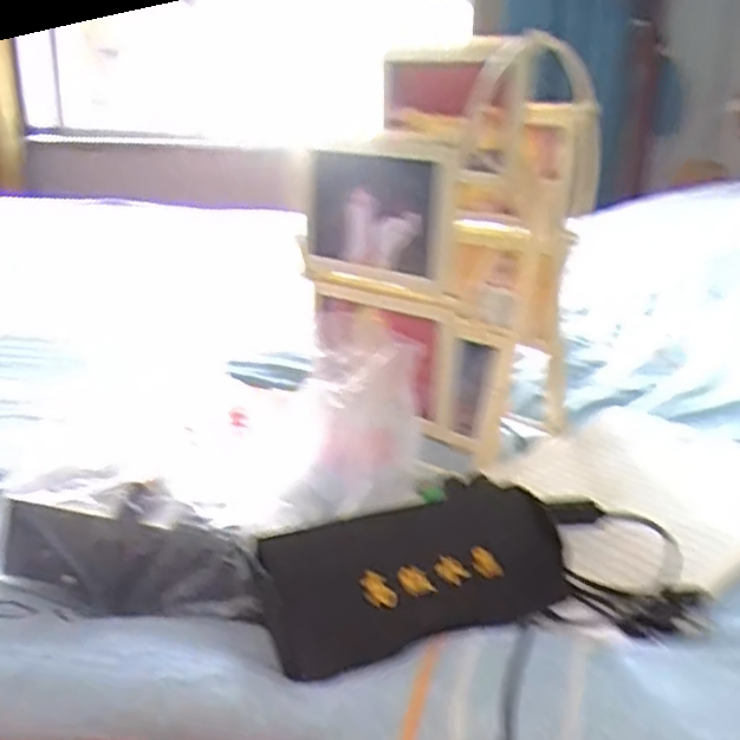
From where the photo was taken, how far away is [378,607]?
34.9 centimetres

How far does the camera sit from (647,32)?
225.1 centimetres

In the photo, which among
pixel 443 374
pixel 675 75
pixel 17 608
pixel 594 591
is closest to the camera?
pixel 17 608

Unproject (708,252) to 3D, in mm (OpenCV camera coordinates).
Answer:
(444, -154, 1034)

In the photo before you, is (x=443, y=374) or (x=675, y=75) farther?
(x=675, y=75)

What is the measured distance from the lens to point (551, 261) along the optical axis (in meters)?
0.580

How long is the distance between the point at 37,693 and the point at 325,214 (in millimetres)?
338

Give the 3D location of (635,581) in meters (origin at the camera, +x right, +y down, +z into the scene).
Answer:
(0.137, 0.109, 0.408)

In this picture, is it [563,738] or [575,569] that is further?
[575,569]

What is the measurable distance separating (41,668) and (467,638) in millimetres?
177

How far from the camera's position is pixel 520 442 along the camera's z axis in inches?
24.22

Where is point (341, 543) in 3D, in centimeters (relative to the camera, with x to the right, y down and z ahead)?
(-1.3, 7.9, 36.0)

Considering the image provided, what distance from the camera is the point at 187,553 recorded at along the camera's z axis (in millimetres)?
365

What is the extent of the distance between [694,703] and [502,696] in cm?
8.3

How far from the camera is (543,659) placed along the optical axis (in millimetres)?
345

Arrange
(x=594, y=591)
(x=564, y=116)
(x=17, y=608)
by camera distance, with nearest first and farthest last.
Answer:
(x=17, y=608)
(x=594, y=591)
(x=564, y=116)

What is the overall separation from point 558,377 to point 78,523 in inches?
16.42

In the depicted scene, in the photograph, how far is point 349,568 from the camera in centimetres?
35.6

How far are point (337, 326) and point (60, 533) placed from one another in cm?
25.1

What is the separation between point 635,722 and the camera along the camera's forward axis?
0.315 metres

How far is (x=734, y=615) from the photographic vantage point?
0.395 meters

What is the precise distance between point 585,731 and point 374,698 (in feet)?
0.274

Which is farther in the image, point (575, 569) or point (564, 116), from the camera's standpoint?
point (564, 116)
